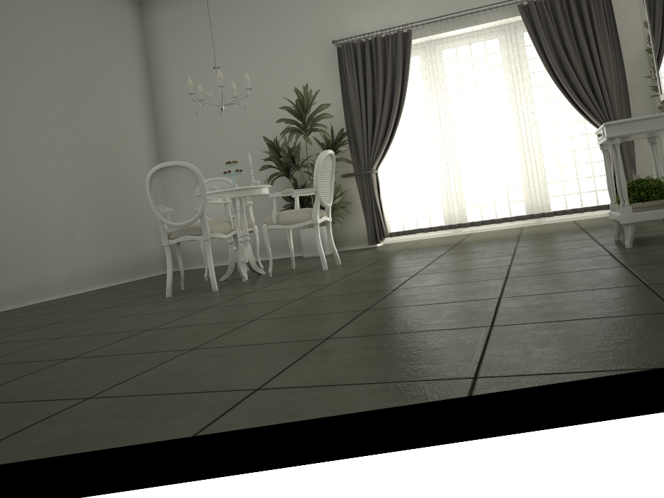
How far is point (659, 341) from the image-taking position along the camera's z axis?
5.60 ft

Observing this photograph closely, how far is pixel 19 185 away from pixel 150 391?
5.24m

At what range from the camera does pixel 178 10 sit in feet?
27.8

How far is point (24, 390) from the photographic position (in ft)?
7.41

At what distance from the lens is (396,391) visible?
5.26 feet

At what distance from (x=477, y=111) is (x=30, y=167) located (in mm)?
5086

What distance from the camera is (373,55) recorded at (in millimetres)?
7455

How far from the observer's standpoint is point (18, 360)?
9.66ft

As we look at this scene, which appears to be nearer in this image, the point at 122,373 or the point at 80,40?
the point at 122,373

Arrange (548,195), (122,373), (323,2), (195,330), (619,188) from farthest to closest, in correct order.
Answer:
(323,2) → (548,195) → (619,188) → (195,330) → (122,373)

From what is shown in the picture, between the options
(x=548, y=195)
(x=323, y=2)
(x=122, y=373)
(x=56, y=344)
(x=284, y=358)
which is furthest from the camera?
(x=323, y=2)

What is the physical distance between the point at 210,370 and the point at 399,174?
5825 mm

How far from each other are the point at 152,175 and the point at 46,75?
3010mm

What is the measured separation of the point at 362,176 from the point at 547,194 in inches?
86.1

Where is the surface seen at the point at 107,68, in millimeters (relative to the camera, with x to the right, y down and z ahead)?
(-2922, -2343, 7856)

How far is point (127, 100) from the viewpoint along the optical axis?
8.20 meters

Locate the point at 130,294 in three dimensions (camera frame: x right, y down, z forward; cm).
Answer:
(-188, 42, 584)

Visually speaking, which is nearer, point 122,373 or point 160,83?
point 122,373

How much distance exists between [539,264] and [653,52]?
6.14ft

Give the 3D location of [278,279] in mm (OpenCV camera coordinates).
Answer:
(-450, 250, 5245)

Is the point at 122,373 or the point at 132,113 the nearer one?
the point at 122,373

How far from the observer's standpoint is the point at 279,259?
318 inches

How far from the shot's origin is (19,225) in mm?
6325
